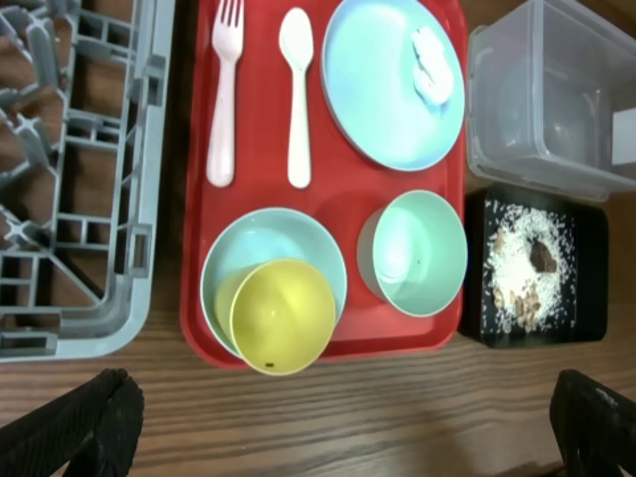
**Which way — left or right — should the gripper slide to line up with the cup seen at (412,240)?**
right

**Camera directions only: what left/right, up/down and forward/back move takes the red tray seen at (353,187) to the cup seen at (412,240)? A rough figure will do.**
right: 6 centimetres, down: 5 centimetres, forward: 3 centimetres

